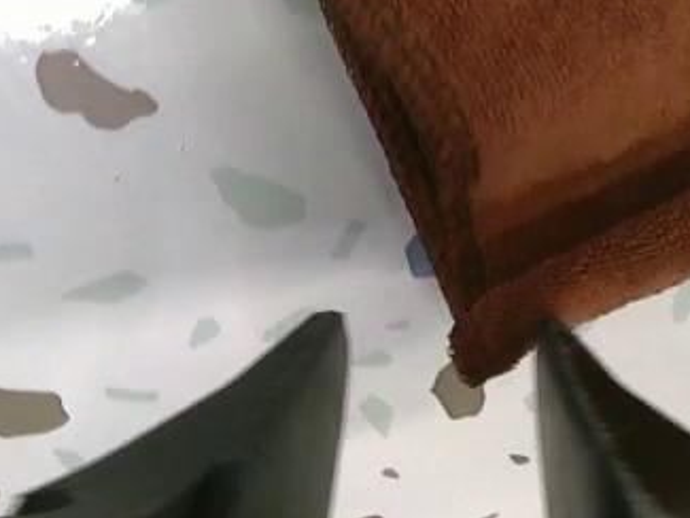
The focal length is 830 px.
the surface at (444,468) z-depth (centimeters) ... 22
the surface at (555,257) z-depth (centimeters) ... 16
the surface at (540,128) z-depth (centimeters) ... 14
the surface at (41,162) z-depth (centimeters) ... 15
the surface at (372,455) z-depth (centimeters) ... 21
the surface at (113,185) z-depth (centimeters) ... 16
